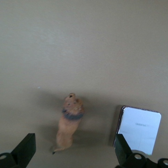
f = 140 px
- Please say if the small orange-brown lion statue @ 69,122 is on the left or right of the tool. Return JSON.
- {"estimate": "left"}
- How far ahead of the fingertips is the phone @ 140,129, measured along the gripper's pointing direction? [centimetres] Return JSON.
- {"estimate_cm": 8.3}
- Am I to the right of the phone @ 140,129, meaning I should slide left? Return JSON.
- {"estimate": false}
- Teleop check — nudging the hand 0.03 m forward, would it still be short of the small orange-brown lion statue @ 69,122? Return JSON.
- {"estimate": true}
